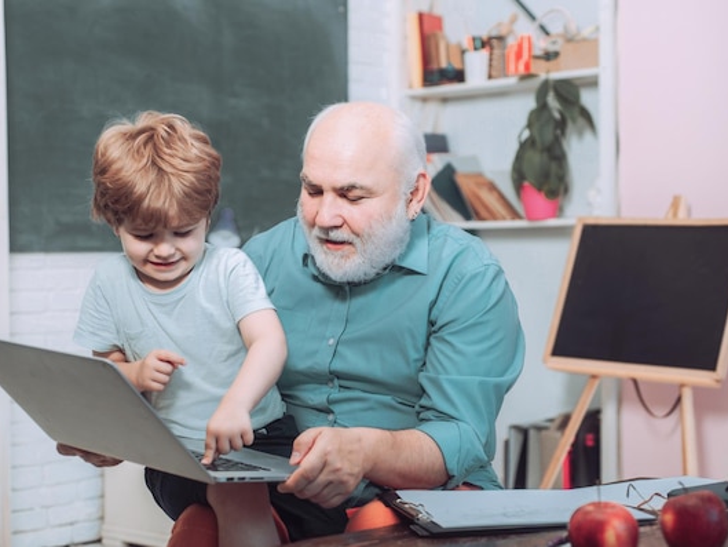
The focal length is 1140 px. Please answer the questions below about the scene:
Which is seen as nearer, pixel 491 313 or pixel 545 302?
pixel 491 313

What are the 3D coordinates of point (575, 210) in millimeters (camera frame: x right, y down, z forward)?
(833, -249, 4478)

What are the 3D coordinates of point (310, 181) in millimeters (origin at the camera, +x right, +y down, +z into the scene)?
(-94, -162, 2003)

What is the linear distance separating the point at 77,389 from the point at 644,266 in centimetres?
244

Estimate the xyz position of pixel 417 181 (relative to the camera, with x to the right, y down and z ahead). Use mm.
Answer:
(100, -171, 2118)

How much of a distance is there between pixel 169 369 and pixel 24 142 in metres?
2.33

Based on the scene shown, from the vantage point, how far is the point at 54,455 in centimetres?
392

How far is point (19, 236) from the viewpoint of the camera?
3.80m

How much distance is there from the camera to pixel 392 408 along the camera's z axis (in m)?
2.10

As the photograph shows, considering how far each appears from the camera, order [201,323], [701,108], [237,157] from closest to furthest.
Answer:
[201,323], [701,108], [237,157]

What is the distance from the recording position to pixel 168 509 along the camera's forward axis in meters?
2.06

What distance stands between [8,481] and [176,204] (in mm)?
2191

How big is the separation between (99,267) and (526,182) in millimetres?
2718

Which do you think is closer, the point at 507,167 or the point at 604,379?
the point at 604,379

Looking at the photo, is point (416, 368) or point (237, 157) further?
point (237, 157)

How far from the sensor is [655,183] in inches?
146

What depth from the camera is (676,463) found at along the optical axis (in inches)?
144

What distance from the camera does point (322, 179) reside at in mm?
1985

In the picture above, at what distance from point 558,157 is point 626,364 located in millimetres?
1143

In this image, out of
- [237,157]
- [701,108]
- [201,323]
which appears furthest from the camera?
[237,157]

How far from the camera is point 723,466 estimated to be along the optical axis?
3.55m

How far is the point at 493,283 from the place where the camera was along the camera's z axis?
207cm

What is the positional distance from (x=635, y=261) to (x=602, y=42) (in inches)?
34.9
